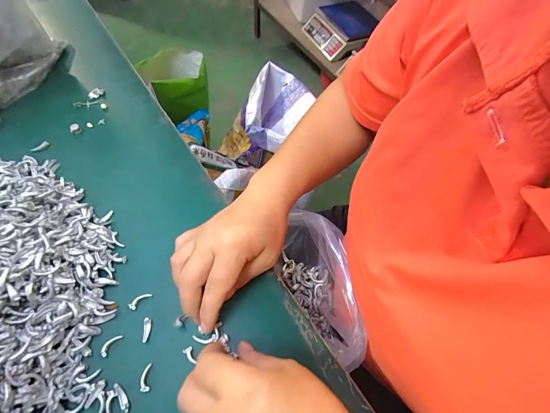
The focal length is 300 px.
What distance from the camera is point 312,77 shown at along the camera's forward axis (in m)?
1.555

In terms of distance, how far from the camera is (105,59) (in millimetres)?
460

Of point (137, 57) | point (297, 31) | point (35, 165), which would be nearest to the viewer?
point (35, 165)

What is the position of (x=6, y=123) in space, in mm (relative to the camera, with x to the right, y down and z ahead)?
(-344, -107, 386)

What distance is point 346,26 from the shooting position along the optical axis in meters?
1.214

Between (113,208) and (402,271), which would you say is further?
(113,208)

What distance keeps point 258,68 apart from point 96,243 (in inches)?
55.57

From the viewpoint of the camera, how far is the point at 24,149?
363 mm

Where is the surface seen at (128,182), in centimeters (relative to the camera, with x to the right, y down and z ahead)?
(-17.2, -2.8, 35.2)

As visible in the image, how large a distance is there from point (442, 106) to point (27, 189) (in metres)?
0.377

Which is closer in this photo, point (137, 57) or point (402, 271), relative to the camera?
point (402, 271)

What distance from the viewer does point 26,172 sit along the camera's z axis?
33.7cm

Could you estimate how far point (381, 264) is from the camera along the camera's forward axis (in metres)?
0.223

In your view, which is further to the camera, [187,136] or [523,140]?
[187,136]

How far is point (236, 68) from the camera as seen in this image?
142.4 centimetres

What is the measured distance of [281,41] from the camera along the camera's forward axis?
1523 millimetres

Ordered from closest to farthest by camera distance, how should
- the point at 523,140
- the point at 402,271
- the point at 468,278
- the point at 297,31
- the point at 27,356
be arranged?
the point at 523,140 → the point at 468,278 → the point at 402,271 → the point at 27,356 → the point at 297,31

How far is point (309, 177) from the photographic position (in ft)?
1.016

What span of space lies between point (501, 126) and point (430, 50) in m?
0.088

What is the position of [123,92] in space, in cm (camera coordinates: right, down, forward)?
(-21.5, -16.2, 42.8)

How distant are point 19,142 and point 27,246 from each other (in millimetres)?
181

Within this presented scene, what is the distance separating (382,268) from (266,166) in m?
0.159

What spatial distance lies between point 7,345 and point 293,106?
66.4 centimetres
